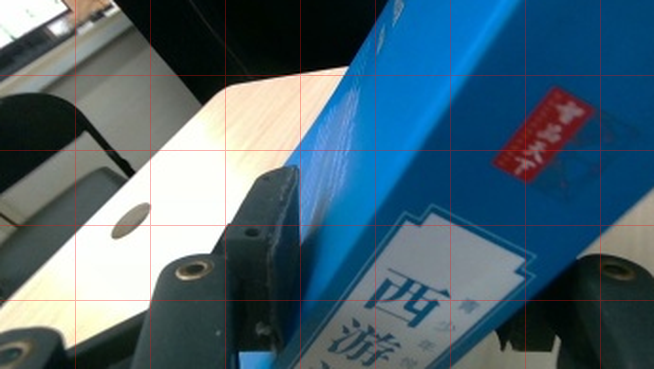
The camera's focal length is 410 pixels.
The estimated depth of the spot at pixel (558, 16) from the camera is 4.3cm.
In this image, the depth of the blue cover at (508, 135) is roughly 5.1cm.
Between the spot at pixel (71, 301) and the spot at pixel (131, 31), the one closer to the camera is the spot at pixel (71, 301).
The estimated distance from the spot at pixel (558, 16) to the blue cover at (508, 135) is 1.5cm.
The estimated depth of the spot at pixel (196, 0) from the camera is 128.0cm.
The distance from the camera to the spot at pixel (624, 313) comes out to 5.9cm.
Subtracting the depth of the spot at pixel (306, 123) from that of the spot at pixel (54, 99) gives 51.9cm.
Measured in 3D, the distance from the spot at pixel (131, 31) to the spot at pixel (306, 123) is 145.7cm.
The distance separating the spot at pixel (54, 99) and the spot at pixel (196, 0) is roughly 55.0cm.
